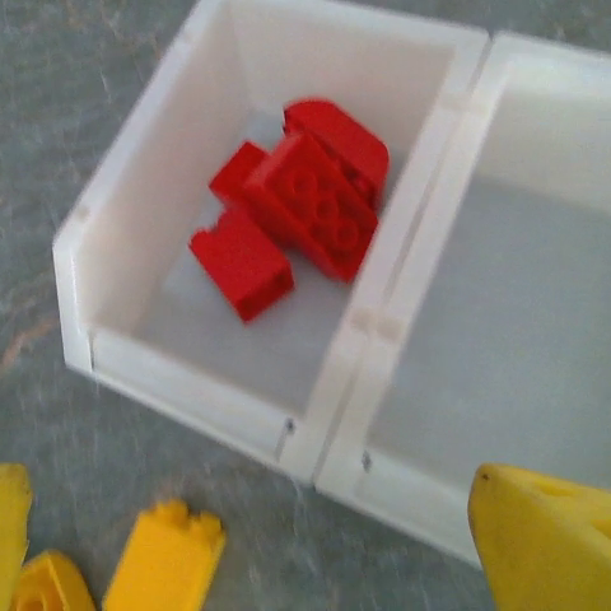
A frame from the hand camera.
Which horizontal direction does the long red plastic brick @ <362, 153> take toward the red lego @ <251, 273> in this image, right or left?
Left

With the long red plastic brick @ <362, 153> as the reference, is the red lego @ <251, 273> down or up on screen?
Down

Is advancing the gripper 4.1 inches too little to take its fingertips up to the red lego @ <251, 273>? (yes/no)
Yes

